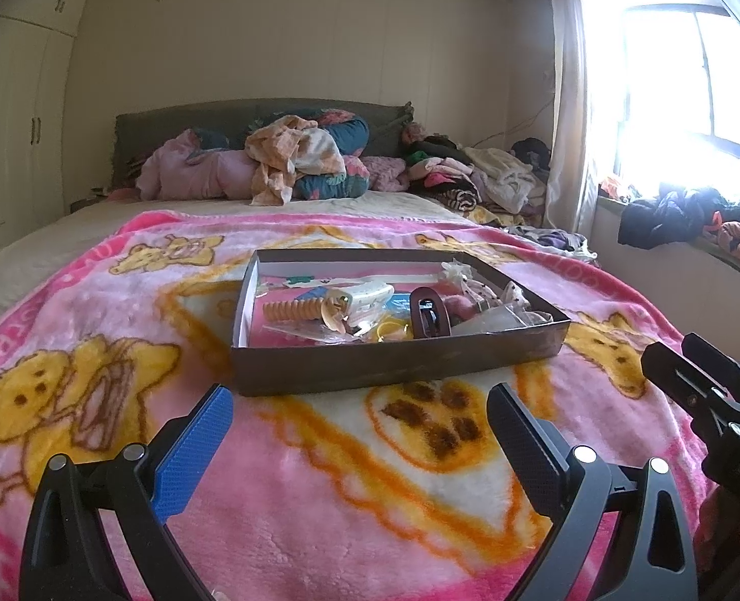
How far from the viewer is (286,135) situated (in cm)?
110.7

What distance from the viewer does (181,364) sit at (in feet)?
0.688

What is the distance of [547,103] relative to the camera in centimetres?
160.6

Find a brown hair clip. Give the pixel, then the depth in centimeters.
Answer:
[430, 314], 28.1 centimeters

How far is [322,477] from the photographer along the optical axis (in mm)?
148

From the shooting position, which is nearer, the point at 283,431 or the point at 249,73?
the point at 283,431

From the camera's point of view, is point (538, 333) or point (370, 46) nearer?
point (538, 333)

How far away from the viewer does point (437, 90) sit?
202.1cm

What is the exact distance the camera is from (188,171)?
1.144 meters

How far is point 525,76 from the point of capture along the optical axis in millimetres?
1783

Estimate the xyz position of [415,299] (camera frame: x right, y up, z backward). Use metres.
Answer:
(0.045, 0.001, -0.309)

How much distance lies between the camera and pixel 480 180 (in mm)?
1665

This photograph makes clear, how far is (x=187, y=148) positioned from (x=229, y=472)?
1.953 meters

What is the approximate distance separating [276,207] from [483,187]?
1224mm

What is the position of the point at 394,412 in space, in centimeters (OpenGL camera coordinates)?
(1.7, -7.3, -19.6)

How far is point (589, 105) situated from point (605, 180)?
48.9 cm

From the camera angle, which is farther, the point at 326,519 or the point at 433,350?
the point at 433,350

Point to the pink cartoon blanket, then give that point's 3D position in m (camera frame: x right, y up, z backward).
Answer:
(339, 512), at (-0.014, -0.106, -0.130)

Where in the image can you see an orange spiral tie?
(290, 309)

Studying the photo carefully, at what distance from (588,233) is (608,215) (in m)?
0.186

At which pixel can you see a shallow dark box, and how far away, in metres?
[384, 368], 0.214 metres
